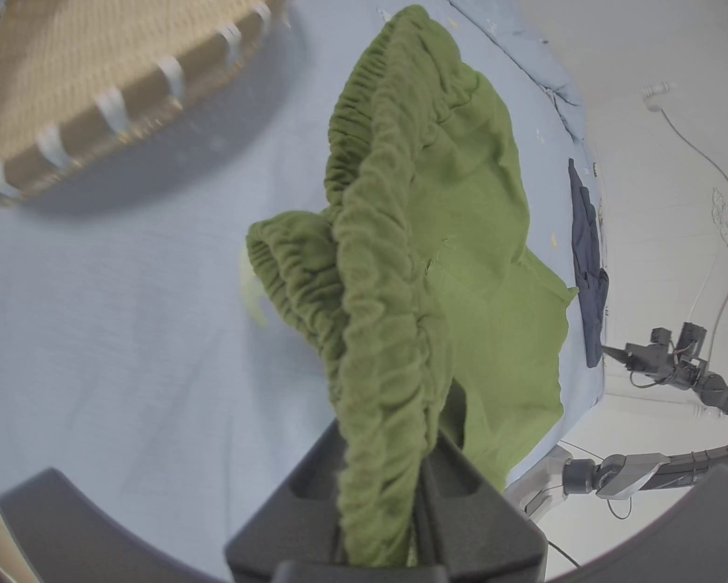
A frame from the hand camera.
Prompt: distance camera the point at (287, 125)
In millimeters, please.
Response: Approx. 148 mm.

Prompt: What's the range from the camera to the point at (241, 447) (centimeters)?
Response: Approx. 13.4 cm.

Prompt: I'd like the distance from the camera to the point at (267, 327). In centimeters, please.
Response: Approx. 14.7 cm.

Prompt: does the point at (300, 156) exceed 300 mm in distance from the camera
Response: No.

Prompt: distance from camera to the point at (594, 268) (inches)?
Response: Approx. 19.9 in.

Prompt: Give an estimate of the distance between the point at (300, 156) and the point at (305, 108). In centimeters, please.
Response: Approx. 4.4 cm.

